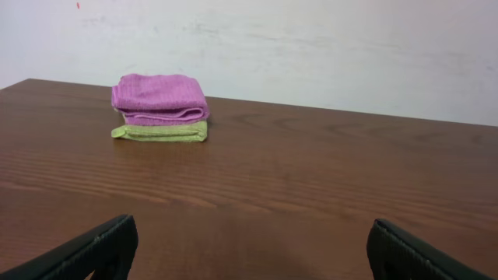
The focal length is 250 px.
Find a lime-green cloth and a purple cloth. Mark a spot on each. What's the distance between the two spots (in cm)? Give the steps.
Lime-green cloth: pixel (185, 132), depth: about 43.8 cm
Purple cloth: pixel (159, 99), depth: about 43.1 cm
Gap across the image: about 7.0 cm
Depth gap = 43.8 - 43.1 = 0.7 cm
Distance = sqrt(gap across the image^2 + depth gap^2) = sqrt(7.0^2 + 0.7^2) = 7.0 cm
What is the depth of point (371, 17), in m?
0.545
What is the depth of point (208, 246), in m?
0.277
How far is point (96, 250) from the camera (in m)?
0.072
